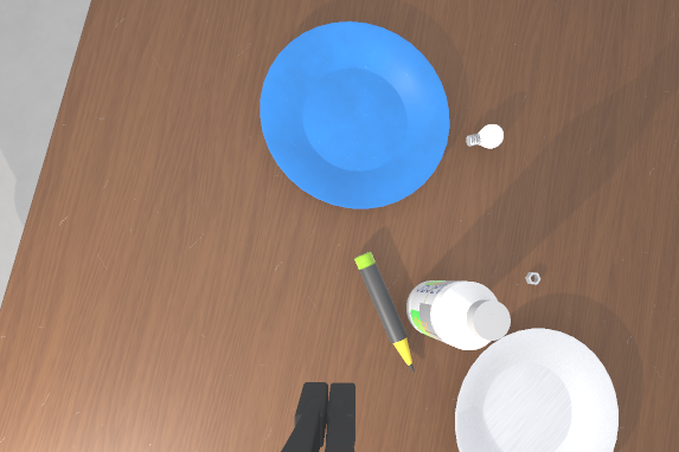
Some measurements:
Prompt: Okay so which is closer to the fingers, pixel (486, 312) or pixel (363, 43)?
[A] pixel (486, 312)
[B] pixel (363, 43)
Response: A

Prompt: Which one's nearer to the gripper jaws — the plate located at (536, 420) or the marker located at (384, 305)?
[A] the plate
[B] the marker
Response: B

Prompt: So how far away from us is the plate located at (354, 115) in this picture?
[A] 61.0 cm
[B] 42.9 cm
[C] 30.1 cm
Response: B

Prompt: How big a vertical shift, in the gripper frame, aims the gripper at the plate located at (354, 115)?
[A] 16.9 cm up
[B] 16.9 cm down
Response: A

Prompt: in gripper-cam coordinates, is the bulb located at (486, 136) an up move or a down move?
[A] down
[B] up
Response: B

Prompt: Is pixel (503, 251) at a distance of less than 10 cm from the tips of the gripper fingers?
[A] Yes
[B] No
Response: B

Prompt: Which way to the bulb located at (486, 136) from the tool tip, left or right?
[A] left
[B] right
Response: B

Prompt: how far sideways is the plate located at (354, 115) from the tool tip
Measure in cm.
Response: 1.0 cm right

